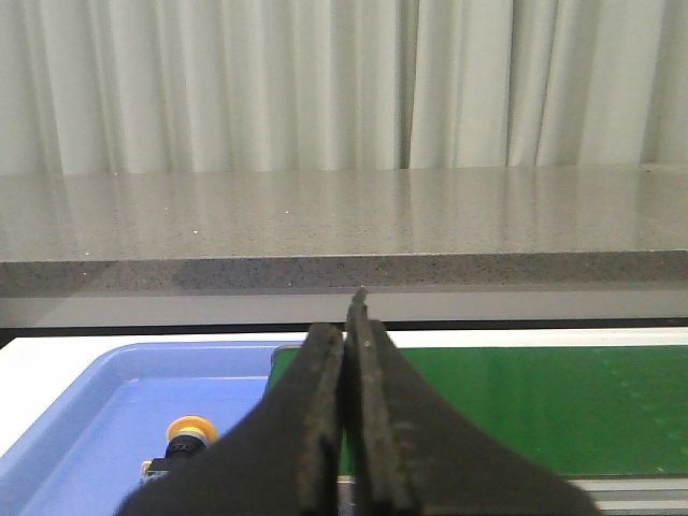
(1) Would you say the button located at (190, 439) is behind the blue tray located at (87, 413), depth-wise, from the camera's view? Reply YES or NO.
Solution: NO
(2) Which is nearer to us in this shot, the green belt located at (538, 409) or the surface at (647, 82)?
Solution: Should be the green belt located at (538, 409).
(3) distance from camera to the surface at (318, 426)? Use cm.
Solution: Somewhere near 7.8 cm.
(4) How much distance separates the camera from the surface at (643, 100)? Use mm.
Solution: Its depth is about 1151 mm.
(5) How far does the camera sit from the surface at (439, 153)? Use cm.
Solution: 122.3 cm, roughly.
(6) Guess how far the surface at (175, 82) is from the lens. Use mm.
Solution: 1167 mm from the camera.
